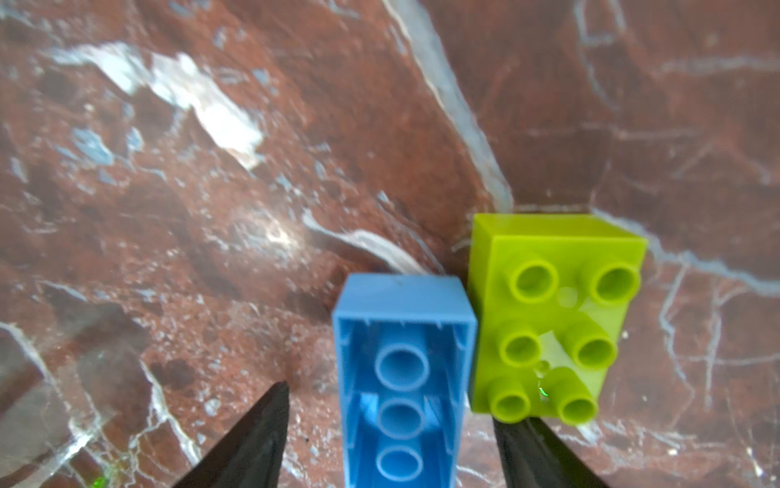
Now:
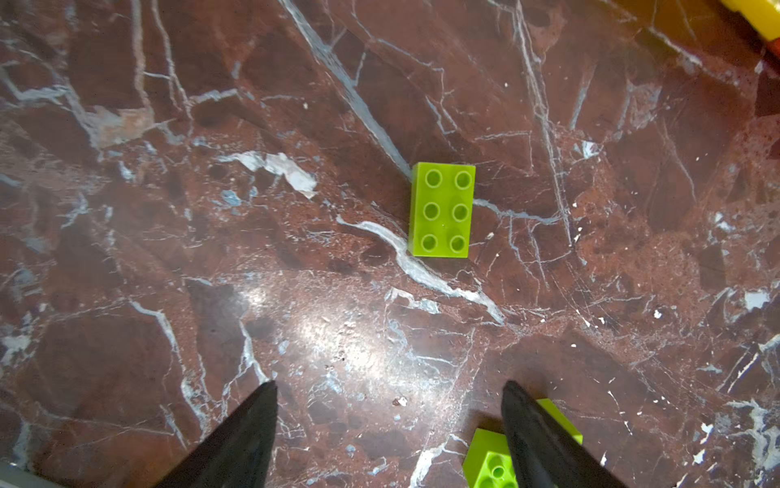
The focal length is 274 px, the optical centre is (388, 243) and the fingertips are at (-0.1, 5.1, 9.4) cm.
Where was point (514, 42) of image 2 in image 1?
out of view
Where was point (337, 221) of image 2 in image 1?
[304, 223]
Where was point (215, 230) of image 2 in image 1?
[74, 207]
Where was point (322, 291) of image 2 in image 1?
[274, 340]
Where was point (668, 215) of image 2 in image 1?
out of view
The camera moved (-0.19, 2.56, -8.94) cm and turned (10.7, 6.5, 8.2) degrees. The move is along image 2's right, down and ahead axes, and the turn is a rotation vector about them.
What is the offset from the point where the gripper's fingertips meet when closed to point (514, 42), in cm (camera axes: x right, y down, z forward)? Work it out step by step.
Same point in image 1: out of view, so can't triangulate
Estimated depth ≈ 15.9 cm
Right of the camera ≈ 7.3 cm
Down from the camera ≈ -10.9 cm
From the fingertips = (right, down, depth) - fingertips = (7.3, -10.9, 15.9) - (-0.1, 5.1, 9.4) = (7.4, -16.0, 6.5) cm
Between the fingers? no
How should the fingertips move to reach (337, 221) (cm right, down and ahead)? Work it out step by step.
Same point in image 1: (304, 223)
Lens distortion: small
Corrected for the turn = (304, 223) rotated by (-10.7, -6.5, -8.2) degrees = (269, 290)
Parallax in y = 290 - 221 = 69 px
Pixels from centre = 290 - 243 = 47 px
Depth = (focal length × move down - pixels from centre × move ahead) / parallax = (274 × 2.56 - 47 × (-8.94)) / 69 = (701.44 - (-420.18)) / 69 = 1121.62 / 69 = 16.3 cm
Right of the camera = (x - centre x) × depth / focal length = (337 - 388) × 16.3 / 274 = -3.0 cm
Down from the camera = (y - centre y) × depth / focal length = (221 - 243) × 16.3 / 274 = -1.3 cm
From the fingertips = (right, down, depth) - fingertips = (-3.0, -1.3, 16.3) - (-0.1, 5.1, 9.4) = (-2.9, -6.4, 6.9) cm
Between the fingers? no
